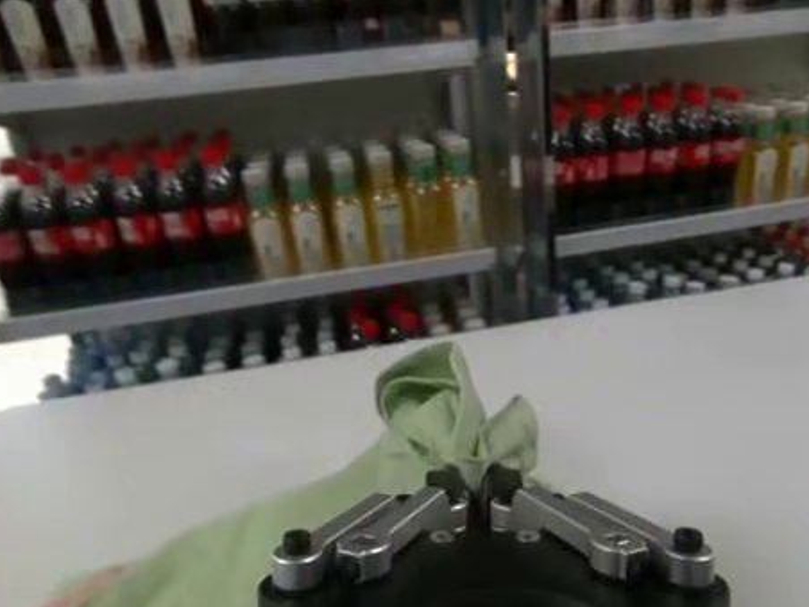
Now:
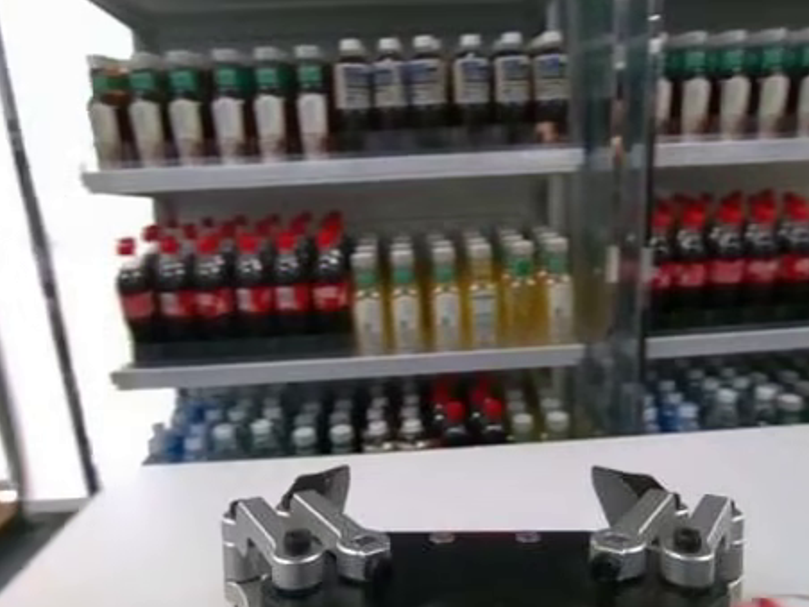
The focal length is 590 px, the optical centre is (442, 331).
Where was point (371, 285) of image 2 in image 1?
[266, 204]
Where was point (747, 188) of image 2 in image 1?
[646, 80]
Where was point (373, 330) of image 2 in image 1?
[274, 252]
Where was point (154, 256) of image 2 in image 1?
[17, 192]
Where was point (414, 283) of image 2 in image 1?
[313, 198]
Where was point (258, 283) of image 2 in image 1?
[140, 211]
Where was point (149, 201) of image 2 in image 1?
[2, 131]
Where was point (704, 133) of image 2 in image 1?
[599, 17]
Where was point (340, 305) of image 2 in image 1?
[236, 228]
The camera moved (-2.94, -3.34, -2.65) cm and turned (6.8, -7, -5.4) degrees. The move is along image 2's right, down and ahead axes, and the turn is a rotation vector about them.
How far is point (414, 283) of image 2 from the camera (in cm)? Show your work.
Same point in image 1: (313, 198)
Lens distortion: small
Without the rotation = (313, 198) rotated by (-6.8, 7, 5.4) degrees = (398, 264)
Parallax in y = 264 - 283 = -19 px
Pixels from centre = 264 - 331 = -67 px
Depth = (focal length * move down - pixels from centre * move ahead) / parallax = (590 * (-3.34) - (-67) * (-2.65)) / (-19) = (-1970.6 - 177.55) / (-19) = -2148.15 / (-19) = 113.1 cm
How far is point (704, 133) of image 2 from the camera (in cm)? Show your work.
Same point in image 1: (599, 17)
Lens distortion: small
Without the rotation = (599, 17) rotated by (-6.8, 7, 5.4) degrees = (694, 110)
Parallax in y = 110 - 133 = -23 px
Pixels from centre = 110 - 331 = -221 px
Depth = (focal length * move down - pixels from centre * move ahead) / parallax = (590 * (-3.34) - (-221) * (-2.65)) / (-23) = (-1970.6 - 585.65) / (-23) = -2556.25 / (-23) = 111.1 cm
